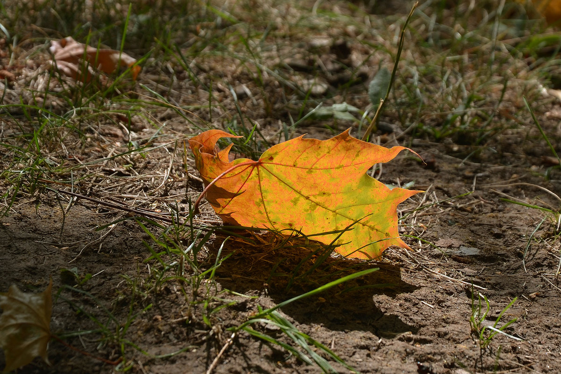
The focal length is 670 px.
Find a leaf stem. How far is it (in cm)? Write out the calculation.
Location: (218, 177)
Endpoints: (193, 204), (252, 160)
Span in the image = √((252 − 193)² + (204 − 160)²) = 74 px
True span ≈ 4.3 cm
Distance = focal length × true span ÷ span in the image = 670 × 4.3 ÷ 74 = 38.9 cm
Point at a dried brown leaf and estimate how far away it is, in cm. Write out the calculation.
Location: (93, 59)
Endpoints: (50, 52), (140, 68)
Span in the image = √((140 − 50)² + (68 − 52)²) = 91 px
True span ≈ 8.1 cm
Distance = focal length × true span ÷ span in the image = 670 × 8.1 ÷ 91 = 59.6 cm
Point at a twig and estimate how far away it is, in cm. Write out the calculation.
Location: (118, 206)
Endpoints: (53, 188), (179, 223)
Span in the image = √((179 − 53)² + (223 − 188)²) = 131 px
True span ≈ 8.7 cm
Distance = focal length × true span ÷ span in the image = 670 × 8.7 ÷ 131 = 44.5 cm
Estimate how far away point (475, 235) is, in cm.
48.2
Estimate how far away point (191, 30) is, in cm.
72.8
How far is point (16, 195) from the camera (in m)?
0.43
